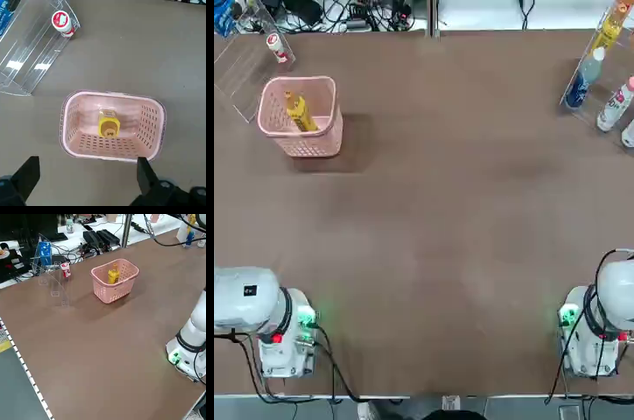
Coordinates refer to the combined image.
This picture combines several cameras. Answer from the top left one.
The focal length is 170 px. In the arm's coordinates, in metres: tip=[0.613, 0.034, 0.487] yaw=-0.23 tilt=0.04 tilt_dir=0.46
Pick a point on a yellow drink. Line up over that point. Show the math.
Yellow drink: at (108, 124)
Going straight down, the gripper lands at: (94, 105)
Offset right in the image: about 0.041 m
Offset up in the image: about -0.033 m
Image right, in the arm's axes = (cos(yaw), sin(yaw)) = (cos(-0.23), sin(-0.23)) = (0.974, -0.228)
Image up, in the arm's axes = (-sin(yaw), cos(yaw)) = (0.228, 0.974)
Move = offset right * image right + offset up * image up = 0.041 * (0.974, -0.228) + (-0.033) * (0.228, 0.974) = (0.032, -0.041) m
Target = tip + move = (0.613, 0.034) + (0.032, -0.041) = (0.645, -0.007) m
Distance to move = sqrt(0.032^2 + (-0.041)^2) = 0.052 m
Lined up before the move (within 0.02 m)? 0.052 >= 0.02, so no
